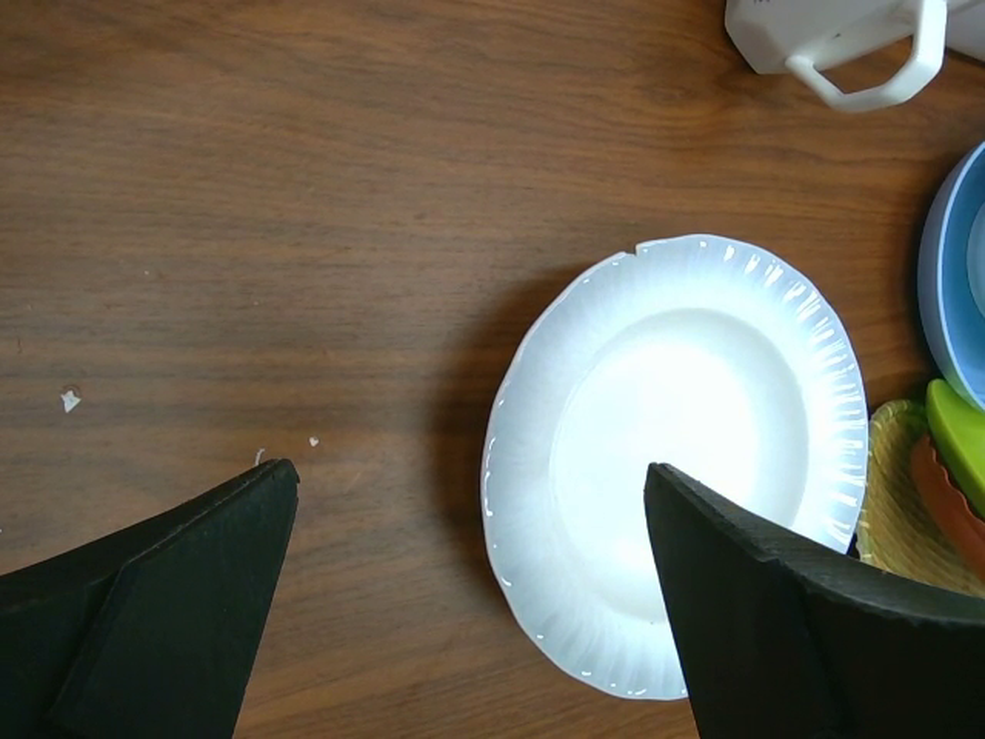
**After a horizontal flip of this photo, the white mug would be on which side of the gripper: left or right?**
Left.

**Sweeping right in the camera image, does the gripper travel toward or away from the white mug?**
Toward.

